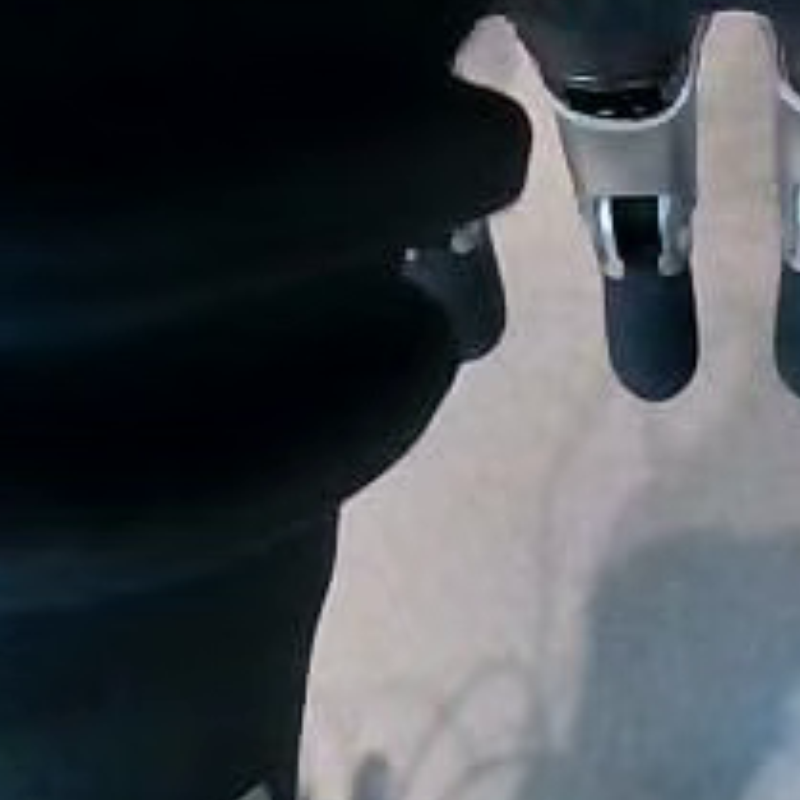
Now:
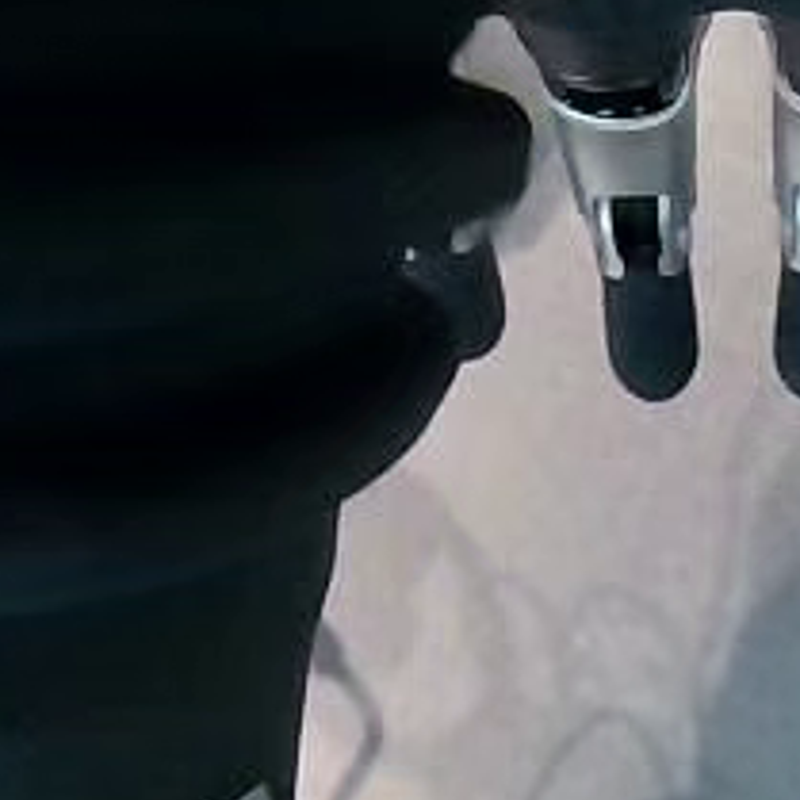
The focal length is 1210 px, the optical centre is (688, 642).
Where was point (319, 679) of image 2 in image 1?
hidden
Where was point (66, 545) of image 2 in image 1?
on the gripper
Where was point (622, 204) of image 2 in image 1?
on the gripper
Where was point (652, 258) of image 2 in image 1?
on the gripper
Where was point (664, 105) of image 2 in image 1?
on the gripper
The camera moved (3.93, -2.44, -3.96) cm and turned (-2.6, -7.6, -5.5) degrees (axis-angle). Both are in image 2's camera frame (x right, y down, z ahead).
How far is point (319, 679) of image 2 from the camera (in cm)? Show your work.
In image 1: hidden, so can't triangulate
Estimated depth ≈ 68.3 cm
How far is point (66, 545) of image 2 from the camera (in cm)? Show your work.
In image 1: it moves with the camera, so can't triangulate
Estimated depth ≈ 6.5 cm
